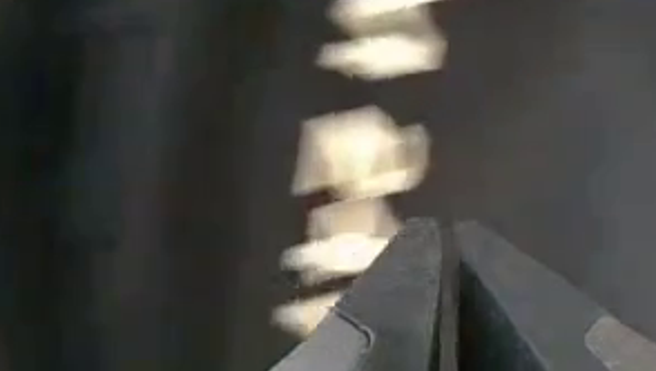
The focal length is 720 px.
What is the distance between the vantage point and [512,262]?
0.088 meters

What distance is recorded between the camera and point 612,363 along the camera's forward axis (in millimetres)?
64

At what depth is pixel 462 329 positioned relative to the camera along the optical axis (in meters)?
0.089

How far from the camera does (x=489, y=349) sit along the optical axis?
79 millimetres

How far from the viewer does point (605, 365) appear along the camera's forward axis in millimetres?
63

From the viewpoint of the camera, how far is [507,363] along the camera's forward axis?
0.073 meters

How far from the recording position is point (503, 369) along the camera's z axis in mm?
74

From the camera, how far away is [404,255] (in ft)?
0.295

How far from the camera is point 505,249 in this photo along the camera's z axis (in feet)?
0.303
